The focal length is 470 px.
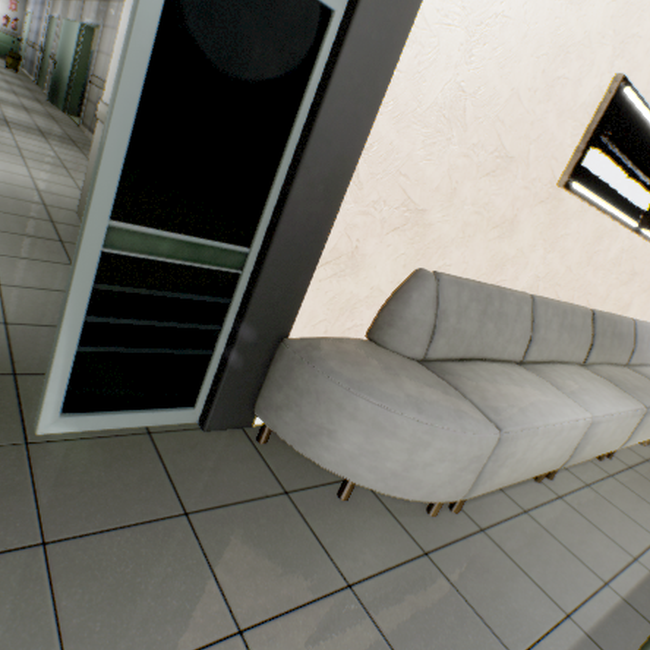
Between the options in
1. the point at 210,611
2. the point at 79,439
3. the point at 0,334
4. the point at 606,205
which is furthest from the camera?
the point at 606,205

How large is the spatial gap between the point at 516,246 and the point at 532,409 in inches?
46.8

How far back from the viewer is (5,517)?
1605mm

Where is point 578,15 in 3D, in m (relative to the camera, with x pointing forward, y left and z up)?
(2.49, -1.39, 1.70)

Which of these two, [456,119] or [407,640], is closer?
[407,640]

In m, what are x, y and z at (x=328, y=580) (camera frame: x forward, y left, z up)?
(1.89, -0.01, -1.00)

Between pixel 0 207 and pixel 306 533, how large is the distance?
3962 millimetres

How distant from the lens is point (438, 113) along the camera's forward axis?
2273 mm

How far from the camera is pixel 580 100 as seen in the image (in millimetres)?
2872

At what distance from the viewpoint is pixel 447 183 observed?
8.40 feet

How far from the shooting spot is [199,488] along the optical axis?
2.06 meters

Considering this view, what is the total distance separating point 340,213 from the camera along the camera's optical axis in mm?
2236

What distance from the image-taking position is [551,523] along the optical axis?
9.51ft

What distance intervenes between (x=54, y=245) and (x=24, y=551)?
2929 mm

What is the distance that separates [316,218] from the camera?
2.14 meters

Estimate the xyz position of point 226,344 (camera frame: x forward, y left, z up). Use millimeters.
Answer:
(2299, 484, -92)

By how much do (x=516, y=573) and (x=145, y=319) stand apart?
2.14 metres

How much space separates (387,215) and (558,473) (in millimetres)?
2467

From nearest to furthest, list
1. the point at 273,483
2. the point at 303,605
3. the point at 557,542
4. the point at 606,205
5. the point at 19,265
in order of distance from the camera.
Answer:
the point at 303,605 < the point at 273,483 < the point at 557,542 < the point at 19,265 < the point at 606,205

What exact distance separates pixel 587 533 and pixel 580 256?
2.17 m

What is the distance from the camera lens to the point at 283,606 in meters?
1.71

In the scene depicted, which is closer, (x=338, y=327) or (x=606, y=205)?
(x=338, y=327)
